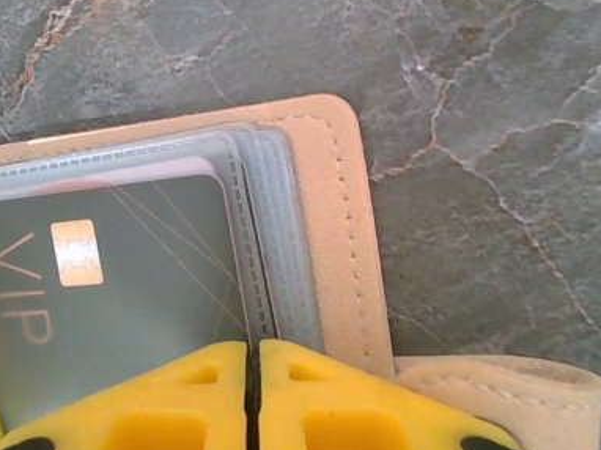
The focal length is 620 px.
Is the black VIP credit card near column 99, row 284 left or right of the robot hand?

Left.

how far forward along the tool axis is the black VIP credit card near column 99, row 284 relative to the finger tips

1.2 centimeters.

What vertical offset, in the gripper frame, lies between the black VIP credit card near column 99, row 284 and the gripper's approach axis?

Up 0.6 centimeters.

